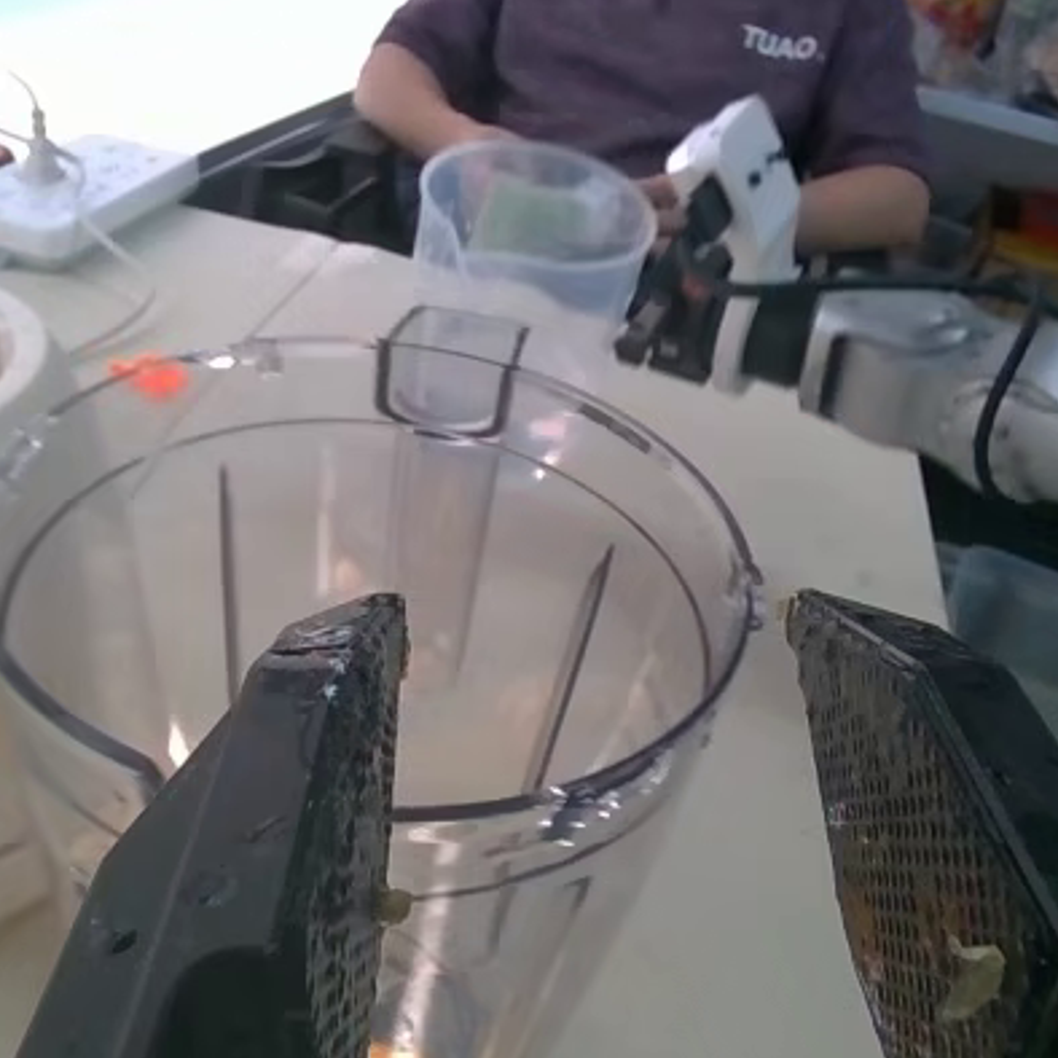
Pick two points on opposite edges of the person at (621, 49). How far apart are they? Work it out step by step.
Real size ≈ 53.3 cm
Edges: (390, 16), (917, 92)
Size in pixels = sqrt((917 - 390)^2 + (92 - 16)^2) = 532 px
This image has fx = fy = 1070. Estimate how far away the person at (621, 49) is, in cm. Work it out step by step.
Distance = focal length * real size / size in pixels = 1070 * 53.3 / 532 = 107.2 cm
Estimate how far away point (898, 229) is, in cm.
102.2
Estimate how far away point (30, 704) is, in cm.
13.1
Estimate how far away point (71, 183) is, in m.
0.689
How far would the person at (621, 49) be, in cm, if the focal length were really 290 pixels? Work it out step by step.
Distance = focal length * real size / size in pixels = 290 * 53.3 / 532 = 29.1 cm
